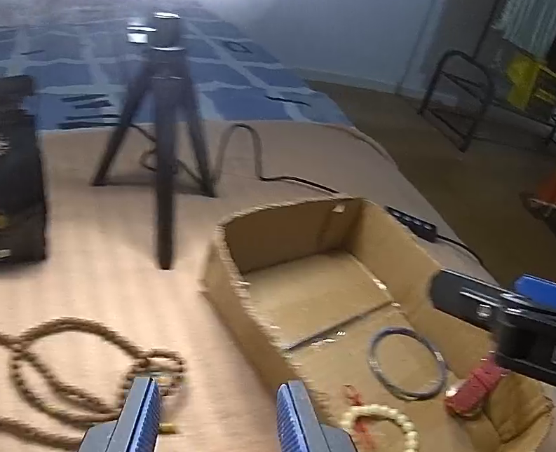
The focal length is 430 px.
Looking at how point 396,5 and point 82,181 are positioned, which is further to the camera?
point 396,5

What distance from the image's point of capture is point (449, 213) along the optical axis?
4.323 feet

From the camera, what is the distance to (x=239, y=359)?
0.300m

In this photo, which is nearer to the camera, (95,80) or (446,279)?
(446,279)

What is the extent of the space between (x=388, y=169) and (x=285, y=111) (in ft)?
0.640

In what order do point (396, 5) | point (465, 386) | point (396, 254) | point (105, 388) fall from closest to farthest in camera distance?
point (105, 388) < point (465, 386) < point (396, 254) < point (396, 5)

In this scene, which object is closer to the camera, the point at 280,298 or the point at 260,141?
the point at 280,298

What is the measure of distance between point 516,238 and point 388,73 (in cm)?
112.9

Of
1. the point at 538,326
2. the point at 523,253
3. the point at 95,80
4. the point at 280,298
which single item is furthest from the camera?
the point at 523,253

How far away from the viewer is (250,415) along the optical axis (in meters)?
0.268

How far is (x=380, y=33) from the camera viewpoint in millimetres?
1913

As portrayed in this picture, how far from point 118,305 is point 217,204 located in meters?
0.167

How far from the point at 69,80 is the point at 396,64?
1820 mm

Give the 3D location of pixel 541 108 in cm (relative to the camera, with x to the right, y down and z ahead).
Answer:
(143.6, -67.0, 196.6)

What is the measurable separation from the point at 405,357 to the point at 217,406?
166mm

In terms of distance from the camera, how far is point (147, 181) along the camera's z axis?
440 millimetres

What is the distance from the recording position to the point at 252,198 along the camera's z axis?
46.4cm

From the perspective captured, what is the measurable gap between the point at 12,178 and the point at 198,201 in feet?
0.653

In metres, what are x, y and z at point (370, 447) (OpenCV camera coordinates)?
(0.068, 0.148, 0.263)

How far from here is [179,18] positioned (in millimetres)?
296

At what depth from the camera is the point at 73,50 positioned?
75.1 cm

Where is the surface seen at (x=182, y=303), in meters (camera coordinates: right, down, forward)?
(-0.074, 0.060, 0.328)

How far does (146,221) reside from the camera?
1.285ft
